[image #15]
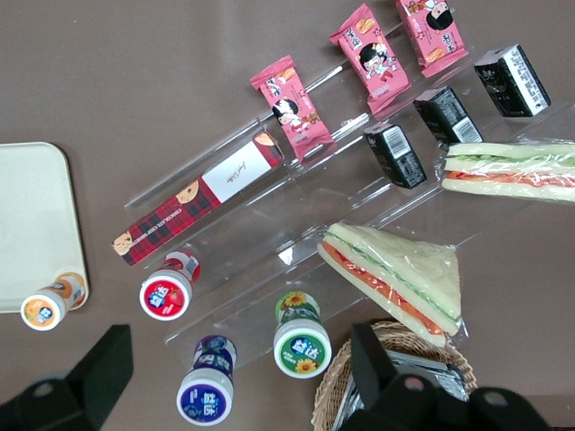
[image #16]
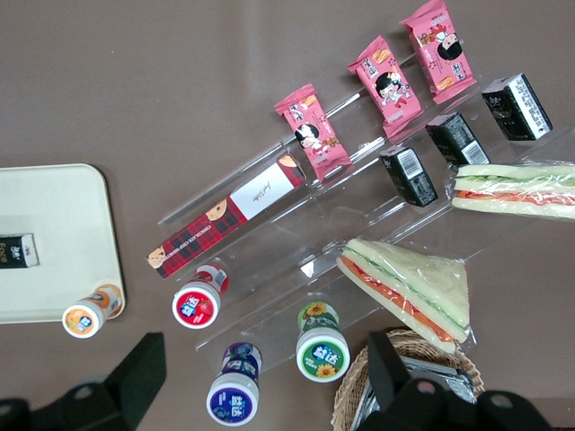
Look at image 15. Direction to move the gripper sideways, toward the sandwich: right.
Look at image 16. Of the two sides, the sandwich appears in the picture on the right.
